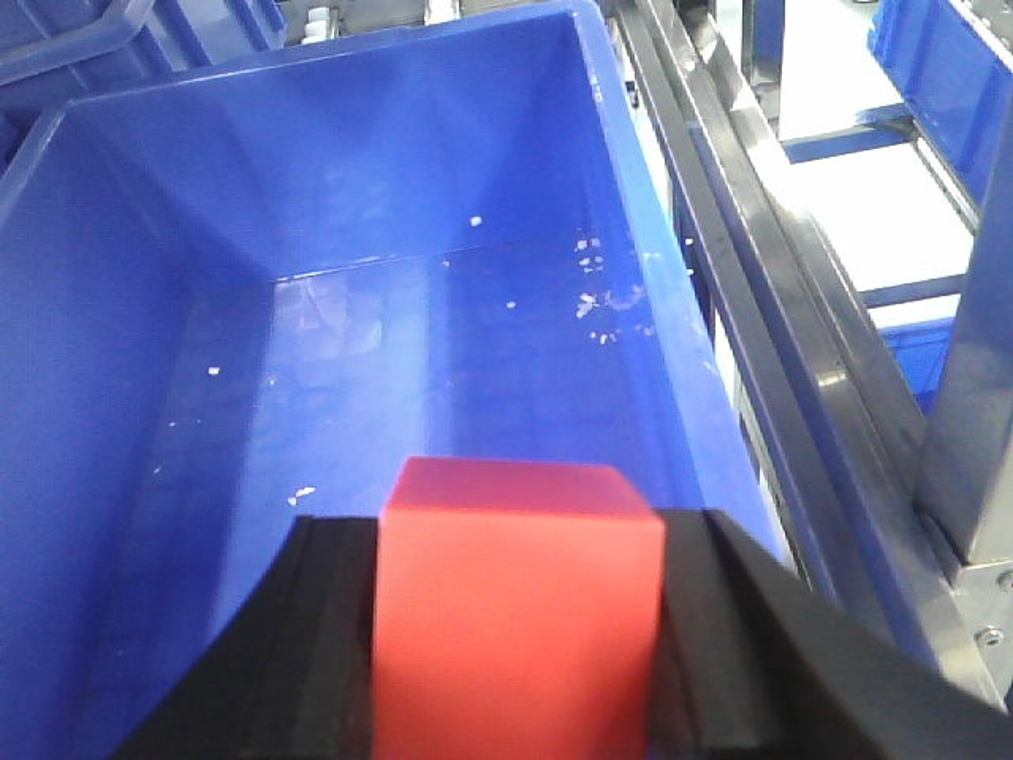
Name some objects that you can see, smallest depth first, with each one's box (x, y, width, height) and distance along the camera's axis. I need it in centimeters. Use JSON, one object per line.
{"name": "blue plastic bin", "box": [0, 2, 779, 758], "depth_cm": 60.4}
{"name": "blue plastic bin", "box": [871, 0, 142, 203], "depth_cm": 80.6}

